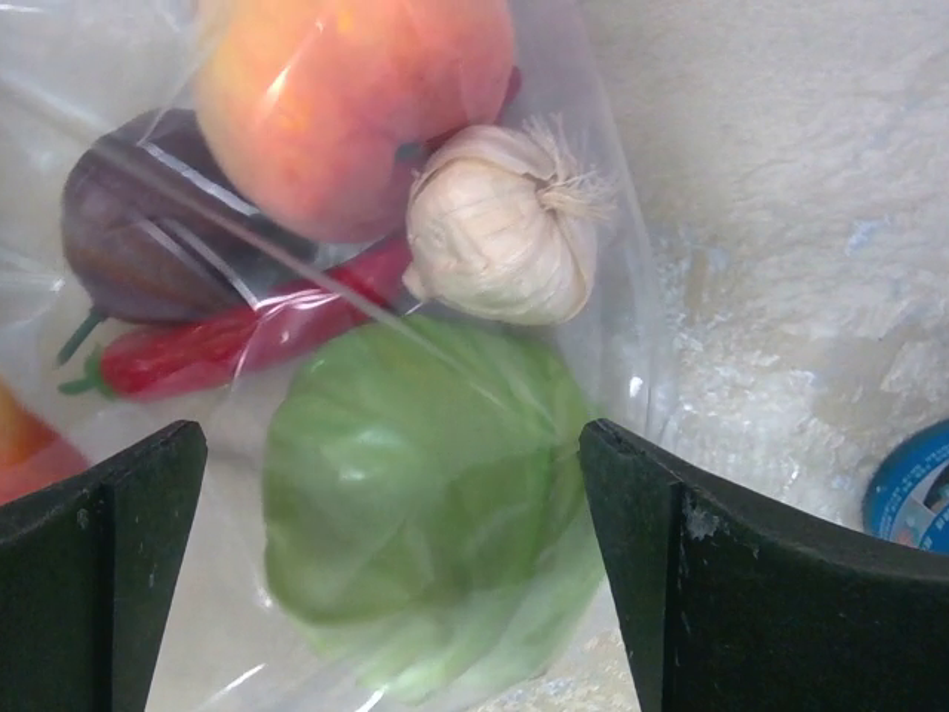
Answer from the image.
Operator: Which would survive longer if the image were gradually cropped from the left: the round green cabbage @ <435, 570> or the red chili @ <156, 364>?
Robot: the round green cabbage
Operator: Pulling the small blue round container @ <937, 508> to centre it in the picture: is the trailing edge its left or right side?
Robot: right
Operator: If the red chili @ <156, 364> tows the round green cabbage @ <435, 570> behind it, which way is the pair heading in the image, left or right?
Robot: left
